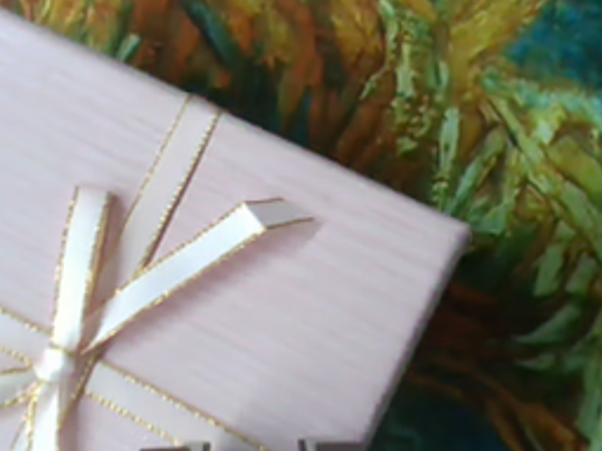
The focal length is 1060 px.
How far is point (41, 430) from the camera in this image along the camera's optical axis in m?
0.273

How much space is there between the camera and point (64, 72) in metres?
0.275

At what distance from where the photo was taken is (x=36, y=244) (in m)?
0.274

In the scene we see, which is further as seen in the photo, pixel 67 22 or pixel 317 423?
pixel 67 22

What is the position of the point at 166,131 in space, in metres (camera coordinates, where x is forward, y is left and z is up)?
(0.271, 0.035, 0.024)

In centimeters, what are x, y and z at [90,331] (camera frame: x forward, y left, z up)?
(27.2, 5.3, -2.7)

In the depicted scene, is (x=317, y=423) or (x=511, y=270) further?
(x=511, y=270)

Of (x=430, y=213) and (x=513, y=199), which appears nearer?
(x=430, y=213)

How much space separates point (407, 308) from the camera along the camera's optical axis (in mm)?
263

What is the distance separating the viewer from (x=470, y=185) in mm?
329

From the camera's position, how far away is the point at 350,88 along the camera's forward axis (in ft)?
1.086

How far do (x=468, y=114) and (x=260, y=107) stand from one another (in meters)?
0.065

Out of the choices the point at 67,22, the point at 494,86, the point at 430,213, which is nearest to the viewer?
the point at 430,213

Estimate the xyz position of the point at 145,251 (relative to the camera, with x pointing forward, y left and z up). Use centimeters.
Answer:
(27.0, 4.0, -0.7)

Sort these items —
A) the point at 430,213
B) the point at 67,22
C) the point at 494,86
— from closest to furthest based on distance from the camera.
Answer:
1. the point at 430,213
2. the point at 494,86
3. the point at 67,22

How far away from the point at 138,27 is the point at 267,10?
44mm

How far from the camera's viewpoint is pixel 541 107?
0.319 metres

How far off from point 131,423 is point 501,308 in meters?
0.124

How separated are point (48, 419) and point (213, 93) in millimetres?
120

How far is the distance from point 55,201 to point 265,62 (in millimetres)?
92

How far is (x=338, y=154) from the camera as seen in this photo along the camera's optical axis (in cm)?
33.6

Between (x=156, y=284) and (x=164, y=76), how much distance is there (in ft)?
0.319

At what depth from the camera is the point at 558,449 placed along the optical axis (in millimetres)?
339
